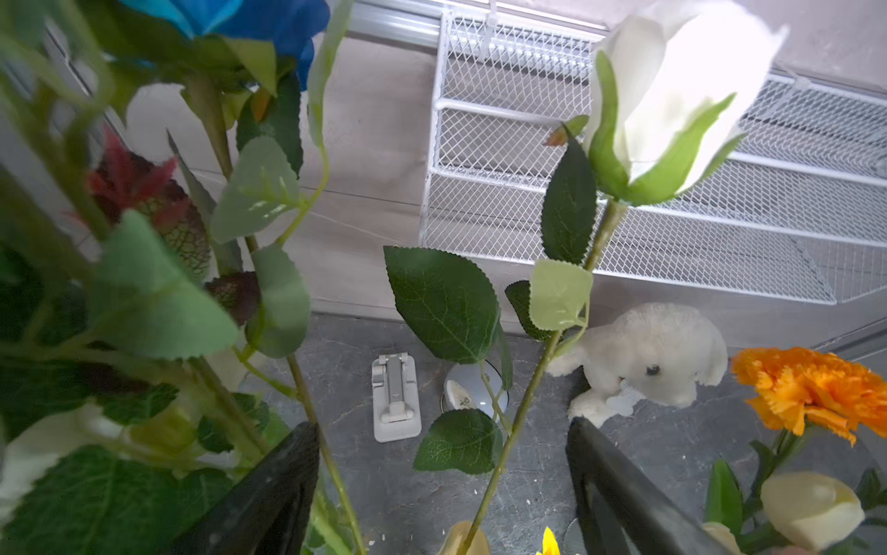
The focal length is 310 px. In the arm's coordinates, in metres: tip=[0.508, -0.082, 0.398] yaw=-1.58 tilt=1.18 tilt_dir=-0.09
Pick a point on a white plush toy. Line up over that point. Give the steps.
White plush toy: at (660, 351)
Going straight down, the gripper lands at: (388, 521)
Offset right in the image ≈ 0.281 m
Offset up in the image ≈ 0.133 m
Image right, in the arm's axes = (cos(yaw), sin(yaw)) = (cos(-1.58), sin(-1.58)) = (-0.009, -1.000)
Image up, in the arm's axes = (-sin(yaw), cos(yaw)) = (1.000, -0.009)
Move = offset right × image right + offset up × image up = 0.281 × (-0.009, -1.000) + 0.133 × (1.000, -0.009) = (0.130, -0.282) m
Target = tip + move = (0.508, -0.082) + (0.130, -0.282) = (0.638, -0.364) m
Distance to move = √(0.130² + (-0.282)²) = 0.311 m
Lined up to begin with (within 0.02 m)? 0.311 ≥ 0.02, so no
